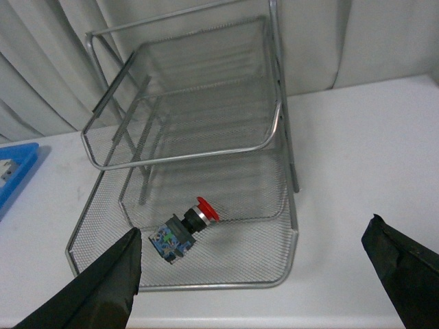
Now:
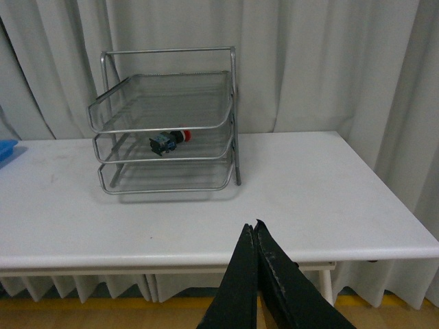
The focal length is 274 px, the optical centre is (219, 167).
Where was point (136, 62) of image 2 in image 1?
[139, 29]
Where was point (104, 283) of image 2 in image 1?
hidden
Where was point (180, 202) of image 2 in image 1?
[222, 224]
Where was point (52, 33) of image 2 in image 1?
[24, 10]
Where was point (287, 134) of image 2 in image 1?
[354, 90]
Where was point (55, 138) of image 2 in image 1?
[76, 129]
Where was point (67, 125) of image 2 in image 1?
[83, 116]
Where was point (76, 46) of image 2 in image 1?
[60, 21]
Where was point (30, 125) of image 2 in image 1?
[46, 121]
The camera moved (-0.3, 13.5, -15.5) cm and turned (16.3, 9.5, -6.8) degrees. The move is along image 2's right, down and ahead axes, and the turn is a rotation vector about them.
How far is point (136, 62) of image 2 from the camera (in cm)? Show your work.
Match in image 1: (139, 29)
Lens distortion: small
Without the rotation = (139, 29) rotated by (-16.3, -9.5, 6.8) degrees = (110, 101)
Disparity in y = 101 - 62 = 39 px
Pixels from centre = 101 - 167 = -66 px
Depth = (focal length * move down - pixels from centre * move ahead) / disparity = (274 * 13.5 - (-66) * (-15.5)) / 39 = (3699 - 1023) / 39 = 2676 / 39 = 68.6 cm
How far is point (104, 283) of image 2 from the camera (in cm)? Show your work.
Match in image 1: hidden, so can't triangulate
Depth: about 103.4 cm
